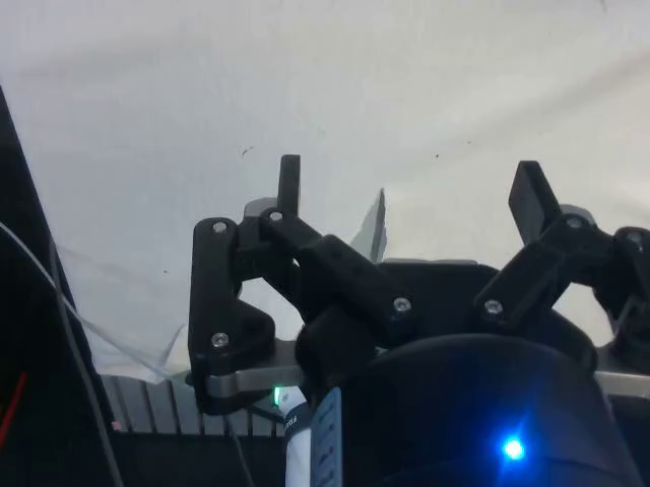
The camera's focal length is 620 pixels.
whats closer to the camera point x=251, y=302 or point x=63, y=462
point x=251, y=302
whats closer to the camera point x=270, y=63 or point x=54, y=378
point x=270, y=63
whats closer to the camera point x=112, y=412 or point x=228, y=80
point x=228, y=80
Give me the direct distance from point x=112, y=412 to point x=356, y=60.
731 mm
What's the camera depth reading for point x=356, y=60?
570 mm
